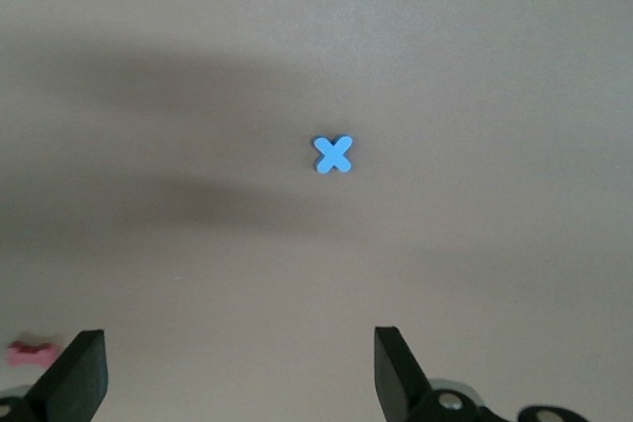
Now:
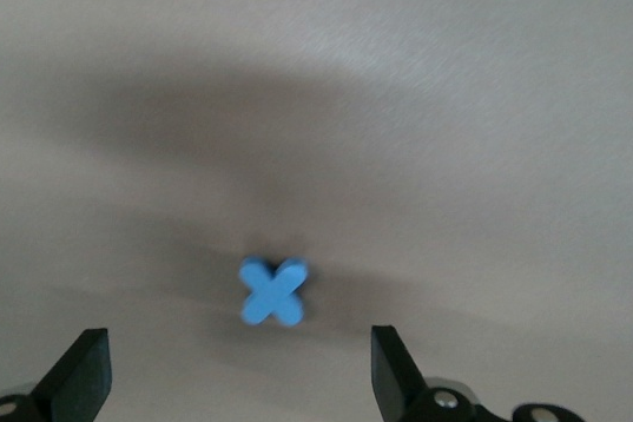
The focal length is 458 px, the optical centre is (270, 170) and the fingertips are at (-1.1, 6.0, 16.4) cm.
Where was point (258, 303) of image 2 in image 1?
[326, 160]
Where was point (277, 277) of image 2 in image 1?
[336, 143]
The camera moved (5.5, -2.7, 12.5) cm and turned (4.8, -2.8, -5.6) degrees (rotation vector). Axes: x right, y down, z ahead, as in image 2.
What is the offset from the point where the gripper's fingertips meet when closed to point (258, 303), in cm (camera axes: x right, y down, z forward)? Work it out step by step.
In image 1: (326, 160)
Lens distortion: small
With the camera's turn undone = (326, 160) rotated by (-4.8, 2.8, 5.6) degrees = (348, 205)
Parallax in y = 205 - 303 = -98 px
Pixels from centre = 205 - 170 = 35 px
Depth = (focal length * move down - pixels from centre * move ahead) / parallax = (458 * (-2.7) - 35 * 12.5) / (-98) = (-1236.6 - 437.5) / (-98) = -1674.1 / (-98) = 17.1 cm
Right of the camera = (x - centre x) * depth / focal length = (258 - 270) * 17.1 / 458 = -0.4 cm
Down from the camera = (y - centre y) * depth / focal length = (303 - 170) * 17.1 / 458 = 5.0 cm
From the fingertips = (right, down, depth) - fingertips = (-0.4, 5.0, 17.1) - (-1.1, 6.0, 16.4) = (0.7, -1.0, 0.7) cm
If I closed now, would that point be between the fingertips? maybe
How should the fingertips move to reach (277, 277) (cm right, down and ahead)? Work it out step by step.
In image 1: (336, 143)
Lens distortion: small
With the camera's turn undone = (336, 143) rotated by (-4.8, 2.8, 5.6) degrees = (359, 189)
Parallax in y = 189 - 277 = -88 px
Pixels from centre = 189 - 170 = 19 px
Depth = (focal length * move down - pixels from centre * move ahead) / parallax = (458 * (-2.7) - 19 * 12.5) / (-88) = (-1236.6 - 237.5) / (-88) = -1474.1 / (-88) = 16.8 cm
Right of the camera = (x - centre x) * depth / focal length = (277 - 270) * 16.8 / 458 = 0.3 cm
Down from the camera = (y - centre y) * depth / focal length = (277 - 170) * 16.8 / 458 = 3.9 cm
From the fingertips = (right, down, depth) - fingertips = (0.3, 3.9, 16.8) - (-1.1, 6.0, 16.4) = (1.4, -2.1, 0.4) cm
If I closed now, would that point be between the fingertips? no
